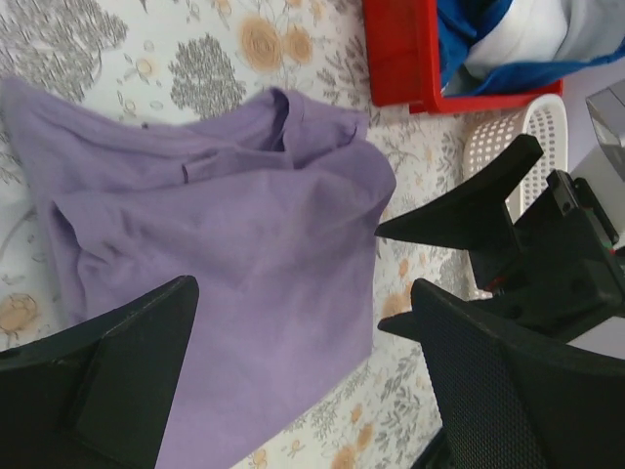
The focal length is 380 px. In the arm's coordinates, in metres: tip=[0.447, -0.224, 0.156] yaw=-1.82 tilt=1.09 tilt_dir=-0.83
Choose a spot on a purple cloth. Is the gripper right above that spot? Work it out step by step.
Purple cloth: at (259, 200)
Going straight down, the gripper lands at: (178, 263)
Offset right in the image ≈ 0.042 m
Offset up in the image ≈ 0.037 m
Image right, in the arm's axes = (cos(yaw), sin(yaw)) = (cos(-1.82), sin(-1.82)) = (-0.247, -0.969)
Image up, in the arm's axes = (-sin(yaw), cos(yaw)) = (0.969, -0.247)
Move = offset right × image right + offset up × image up = 0.042 × (-0.247, -0.969) + 0.037 × (0.969, -0.247) = (0.025, -0.050) m
Goal = tip + move = (0.447, -0.224) + (0.025, -0.050) = (0.472, -0.274) m
Length of the move = √(0.025² + (-0.050)²) = 0.056 m
Lined up (within 0.02 m)? 0.056 ≥ 0.02, so no
